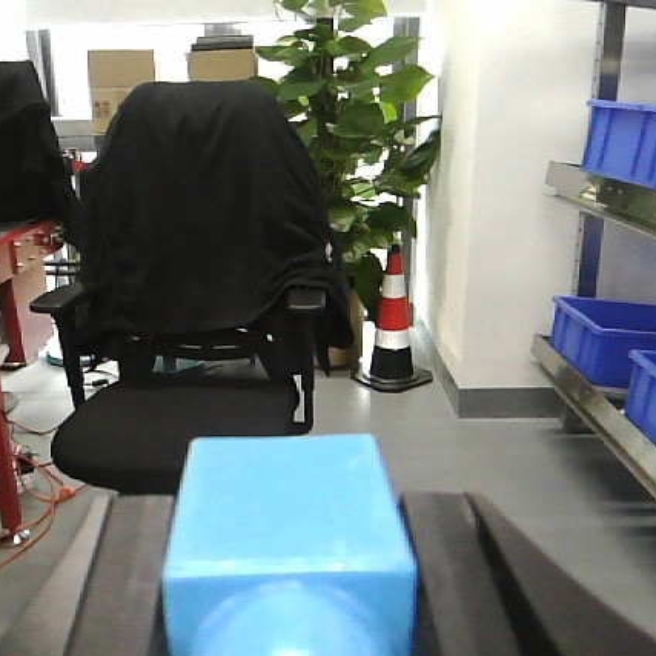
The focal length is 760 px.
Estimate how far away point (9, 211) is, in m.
2.219
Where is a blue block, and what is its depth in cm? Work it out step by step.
Position in the image: (289, 579)
Opposite edges: (163, 586), (415, 586)
Size in pixels = 415 - 163 = 252 px
Physical size ~ 2.8 cm
Depth = focal length * physical size / size in pixels = 760 * 2.8 / 252 = 8.4 cm
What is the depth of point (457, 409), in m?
2.729
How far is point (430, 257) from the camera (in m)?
3.102
